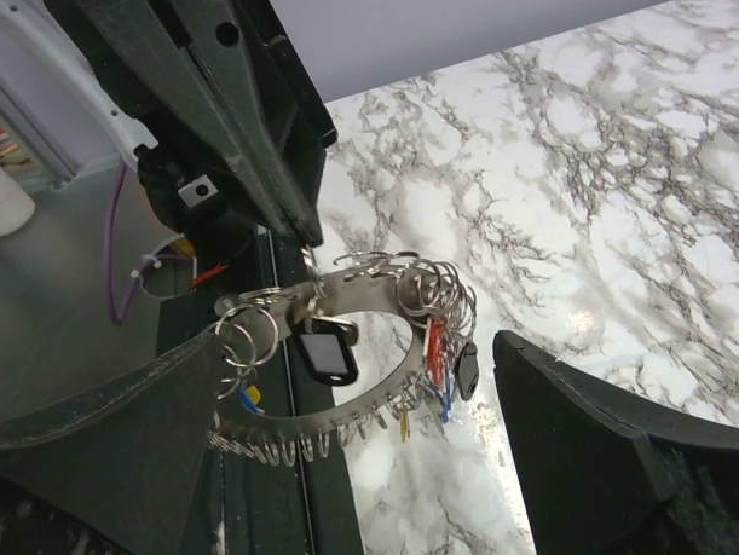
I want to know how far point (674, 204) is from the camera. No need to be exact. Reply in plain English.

About 46 centimeters.

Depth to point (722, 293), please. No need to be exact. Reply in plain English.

39 centimeters or so.

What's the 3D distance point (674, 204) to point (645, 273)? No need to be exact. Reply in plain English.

Straight line: 10 centimeters.

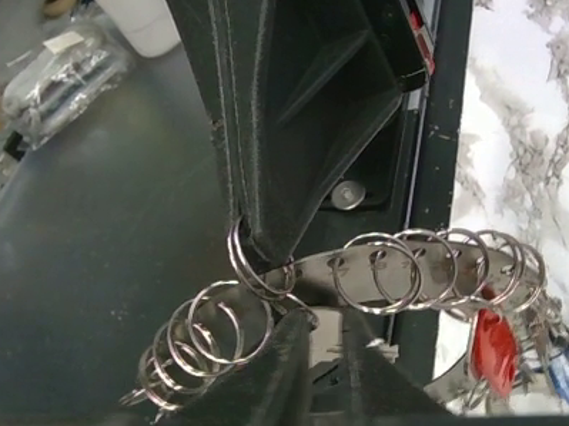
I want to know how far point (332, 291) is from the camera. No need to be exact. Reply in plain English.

About 15 centimeters.

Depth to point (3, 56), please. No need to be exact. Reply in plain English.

251 centimeters or so.

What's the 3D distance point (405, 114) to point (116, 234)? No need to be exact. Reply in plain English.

Straight line: 30 centimeters.

